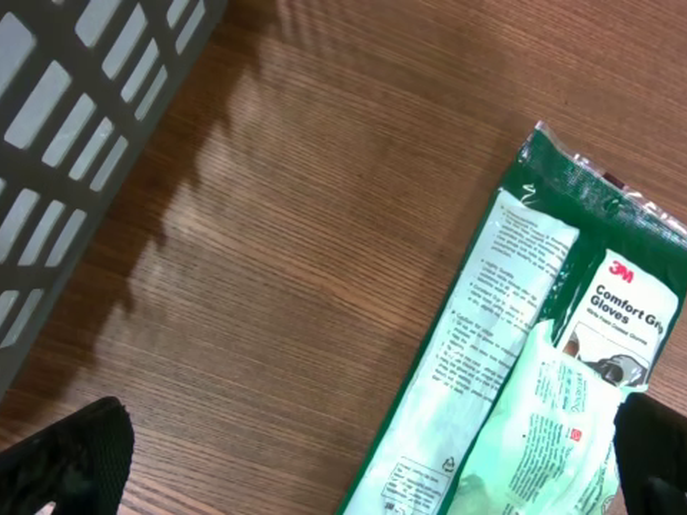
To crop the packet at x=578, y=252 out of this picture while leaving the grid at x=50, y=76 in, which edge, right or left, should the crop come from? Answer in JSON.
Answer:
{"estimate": "right"}
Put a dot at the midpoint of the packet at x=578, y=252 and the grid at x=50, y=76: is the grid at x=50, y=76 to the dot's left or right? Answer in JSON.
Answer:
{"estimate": "left"}
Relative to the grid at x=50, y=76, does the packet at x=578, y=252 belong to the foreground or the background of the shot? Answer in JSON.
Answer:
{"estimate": "the background"}
